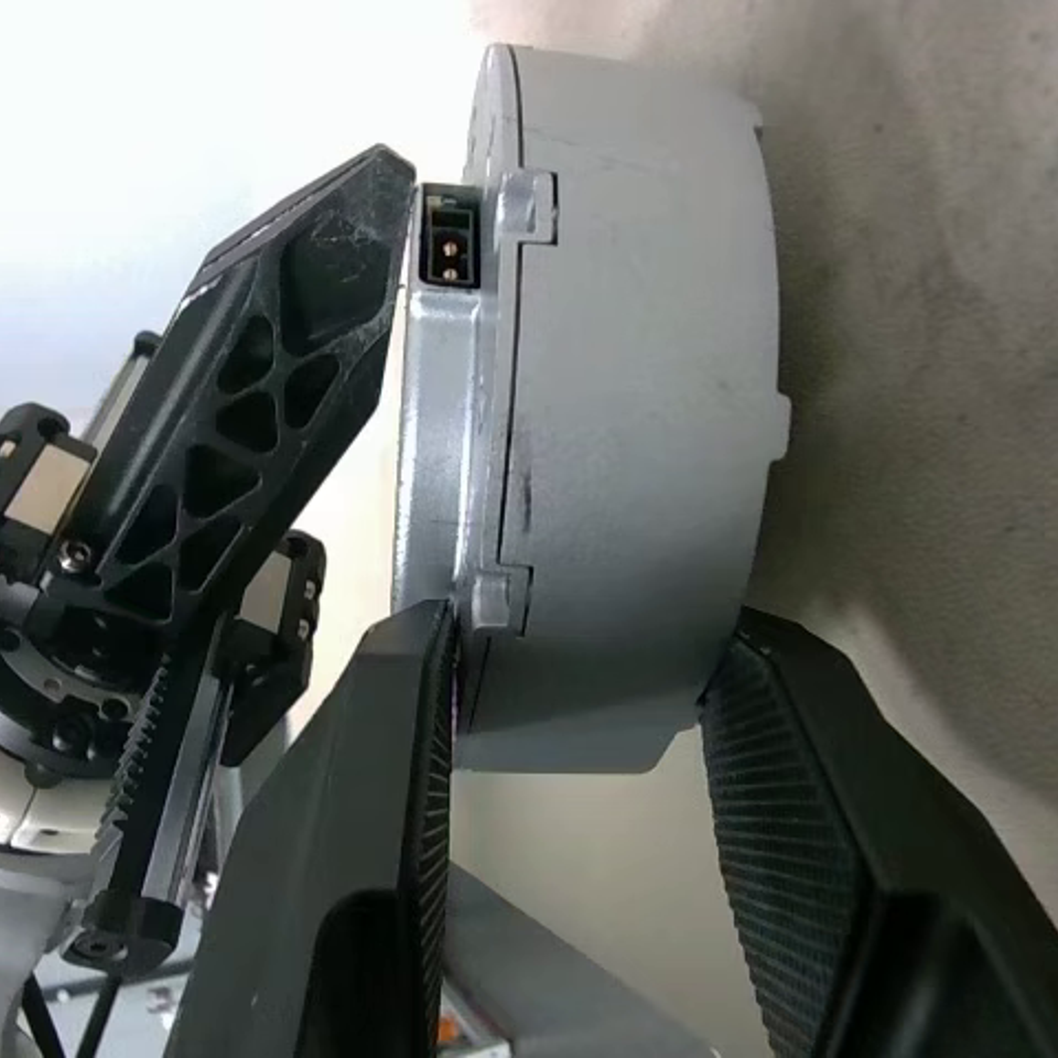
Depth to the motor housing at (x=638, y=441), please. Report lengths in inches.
3.0
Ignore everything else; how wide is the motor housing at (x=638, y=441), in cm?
3.9
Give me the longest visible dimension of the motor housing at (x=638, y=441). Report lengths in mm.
78
